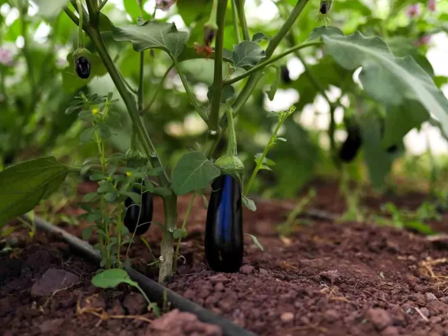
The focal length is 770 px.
[request] Looking at the hanging eggplant at pixel (226, 211), how wide is it?
[reply] ~1.8 in
[request] How long does the green stem at pixel (272, 61) measure from end to end?
[reply] ~5.2 in
[request] The green stem at pixel (272, 61) width?
[reply] ~0.3 in
[request] Distance of the hanging eggplant at pixel (226, 211) relative to the green stem at pixel (272, 61)?
[reply] ~8.0 in
[request] What size is the hanging eggplant at pixel (226, 211) along its longest edge?
[reply] ~8.3 in
